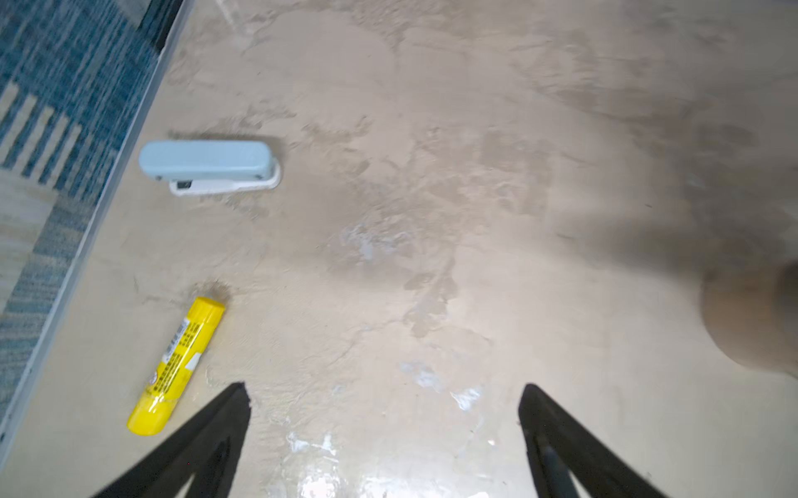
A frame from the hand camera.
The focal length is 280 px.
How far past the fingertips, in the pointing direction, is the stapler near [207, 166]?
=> Projected onto the approach axis, the distance from the fingertips to the stapler near [207, 166] comes to 182 mm.
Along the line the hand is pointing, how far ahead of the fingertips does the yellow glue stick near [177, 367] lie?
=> The approach depth from the fingertips to the yellow glue stick near [177, 367] is about 94 mm.
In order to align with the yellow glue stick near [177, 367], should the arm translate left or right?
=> Compared with the jaws, the yellow glue stick near [177, 367] is off to the left.
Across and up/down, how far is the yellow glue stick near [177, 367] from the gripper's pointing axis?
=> To line the gripper up with the yellow glue stick near [177, 367] in its own frame, it should move 166 mm left and 96 mm down.
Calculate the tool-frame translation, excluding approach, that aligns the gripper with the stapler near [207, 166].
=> The sideways and vertical offset from the gripper's axis to the stapler near [207, 166] is 154 mm left and 34 mm up.
